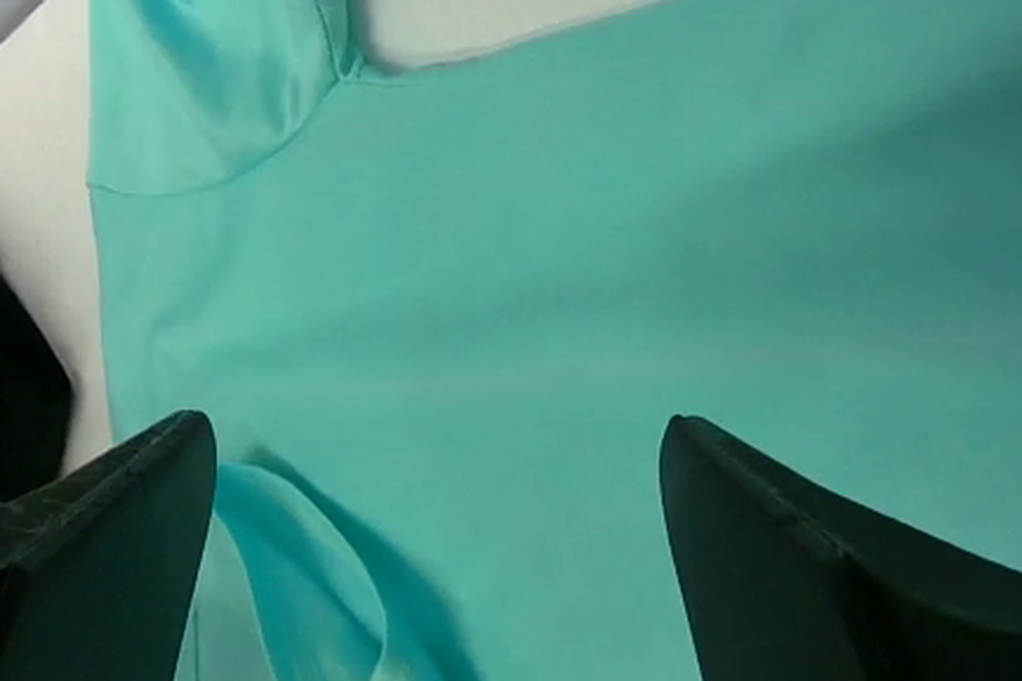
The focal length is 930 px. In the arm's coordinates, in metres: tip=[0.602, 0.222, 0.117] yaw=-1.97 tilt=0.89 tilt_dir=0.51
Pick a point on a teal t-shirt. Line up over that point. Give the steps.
Teal t-shirt: pixel (853, 206)
Where the gripper would land: (719, 273)
Gap right in the image ≈ 0.027 m
Gap up in the image ≈ 0.022 m
Image right, in the arm's axes = (cos(yaw), sin(yaw)) = (cos(-1.97), sin(-1.97)) = (-0.389, -0.921)
Image up, in the arm's axes = (-sin(yaw), cos(yaw)) = (0.921, -0.389)
Move = gap right × image right + gap up × image up = 0.027 × (-0.389, -0.921) + 0.022 × (0.921, -0.389) = (0.010, -0.033) m
New position = tip + move = (0.602, 0.222) + (0.010, -0.033) = (0.612, 0.189) m
Length of the move = √(0.010² + (-0.033)²) = 0.034 m
Lined up before the move (within 0.02 m)? 0.034 ≥ 0.02, so no
